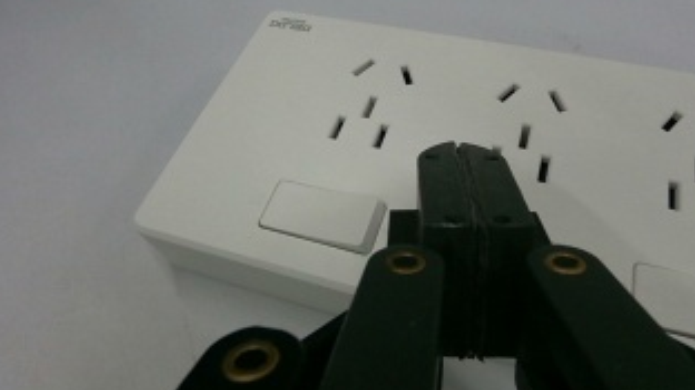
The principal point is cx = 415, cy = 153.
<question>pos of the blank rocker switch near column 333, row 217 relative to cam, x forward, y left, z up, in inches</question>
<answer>(4.7, 0.8, -0.6)</answer>
